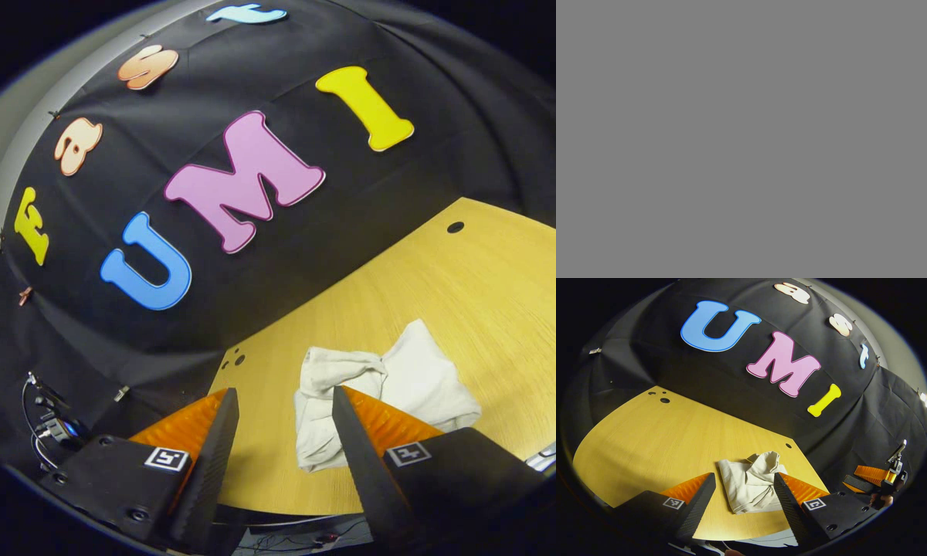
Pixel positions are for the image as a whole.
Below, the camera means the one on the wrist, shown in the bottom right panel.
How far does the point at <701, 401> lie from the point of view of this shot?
Depth: 695 millimeters.
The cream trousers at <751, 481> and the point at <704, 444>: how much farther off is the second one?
by 139 millimeters
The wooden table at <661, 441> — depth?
Approximately 351 millimeters.
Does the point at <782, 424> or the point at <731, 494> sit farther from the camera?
The farther one is the point at <782, 424>.
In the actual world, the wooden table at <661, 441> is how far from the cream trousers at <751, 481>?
It's about 326 millimeters.
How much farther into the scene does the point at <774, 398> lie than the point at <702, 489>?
Estimated 562 millimeters.
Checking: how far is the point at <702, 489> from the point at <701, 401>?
Straight line: 660 millimeters.
